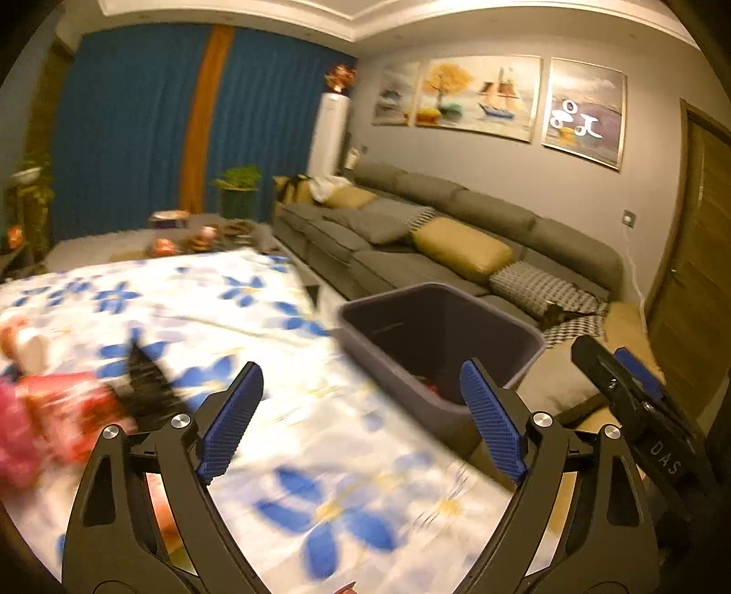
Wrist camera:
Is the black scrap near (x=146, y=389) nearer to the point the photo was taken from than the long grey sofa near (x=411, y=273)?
Yes
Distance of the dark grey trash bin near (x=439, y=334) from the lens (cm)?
47.6
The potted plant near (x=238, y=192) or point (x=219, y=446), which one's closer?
point (x=219, y=446)
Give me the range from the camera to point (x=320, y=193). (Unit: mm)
2502
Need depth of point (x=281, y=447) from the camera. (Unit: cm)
21.0
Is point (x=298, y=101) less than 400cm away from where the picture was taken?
Yes
